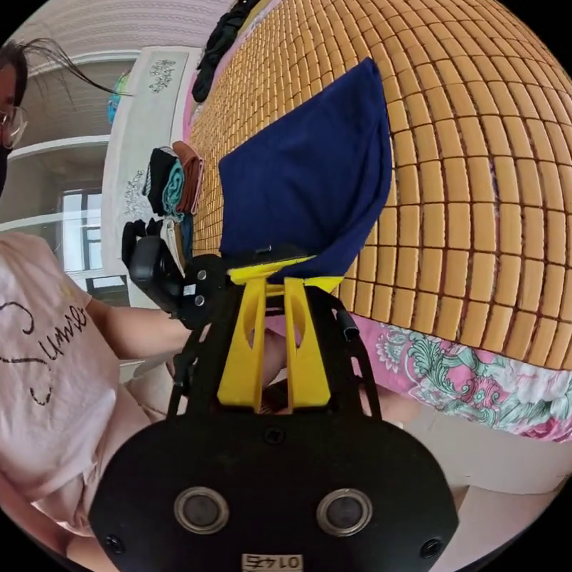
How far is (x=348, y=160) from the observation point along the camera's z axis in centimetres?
19.5

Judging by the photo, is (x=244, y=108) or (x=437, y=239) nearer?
(x=437, y=239)

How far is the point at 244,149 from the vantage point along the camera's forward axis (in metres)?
0.366

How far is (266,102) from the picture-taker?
0.977 ft

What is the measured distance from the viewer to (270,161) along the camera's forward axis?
0.309 metres

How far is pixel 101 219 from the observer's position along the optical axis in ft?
2.738

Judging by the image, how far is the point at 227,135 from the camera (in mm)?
445

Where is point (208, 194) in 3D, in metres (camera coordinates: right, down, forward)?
(-0.264, -0.314, 0.606)

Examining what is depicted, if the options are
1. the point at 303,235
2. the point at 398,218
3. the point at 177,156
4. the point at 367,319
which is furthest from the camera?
the point at 177,156

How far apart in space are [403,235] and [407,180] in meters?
0.053

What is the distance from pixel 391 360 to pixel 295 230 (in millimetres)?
214

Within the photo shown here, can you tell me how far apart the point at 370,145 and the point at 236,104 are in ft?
1.568

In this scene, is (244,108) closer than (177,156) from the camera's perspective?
Yes

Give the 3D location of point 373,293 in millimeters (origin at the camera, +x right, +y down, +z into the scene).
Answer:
(93, 9, 201)

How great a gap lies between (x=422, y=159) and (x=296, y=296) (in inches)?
6.67

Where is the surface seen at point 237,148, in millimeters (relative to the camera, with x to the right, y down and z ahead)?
(-108, -317, 383)

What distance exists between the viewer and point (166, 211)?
26.63 inches

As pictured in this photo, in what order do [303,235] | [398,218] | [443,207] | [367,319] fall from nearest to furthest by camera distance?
[443,207]
[398,218]
[367,319]
[303,235]

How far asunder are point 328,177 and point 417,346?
0.706ft

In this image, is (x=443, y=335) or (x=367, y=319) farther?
(x=367, y=319)

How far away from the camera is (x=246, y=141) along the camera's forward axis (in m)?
0.352

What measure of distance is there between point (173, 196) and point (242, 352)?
0.790 meters

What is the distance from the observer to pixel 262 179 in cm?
33.2
